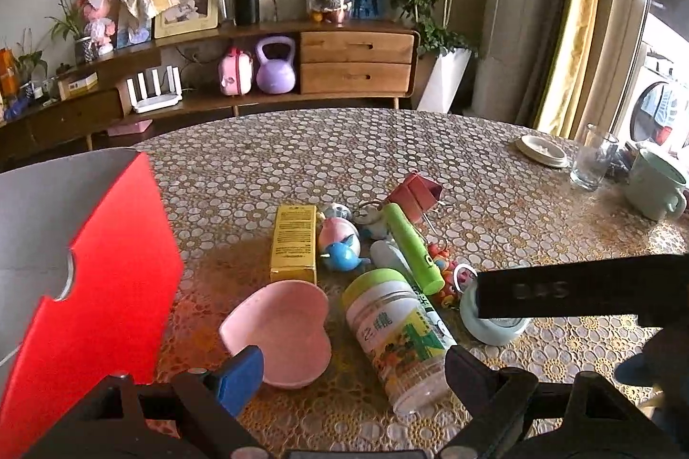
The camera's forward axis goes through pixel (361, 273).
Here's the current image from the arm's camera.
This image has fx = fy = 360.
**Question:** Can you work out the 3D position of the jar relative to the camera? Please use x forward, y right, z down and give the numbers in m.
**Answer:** (0.185, 0.022, 0.036)

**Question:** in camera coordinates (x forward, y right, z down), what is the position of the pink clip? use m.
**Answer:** (0.281, 0.046, -0.059)

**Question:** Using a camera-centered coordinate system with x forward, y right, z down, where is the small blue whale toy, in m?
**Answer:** (0.246, -0.007, -0.006)

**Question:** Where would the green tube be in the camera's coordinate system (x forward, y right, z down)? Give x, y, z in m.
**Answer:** (0.251, 0.041, -0.012)

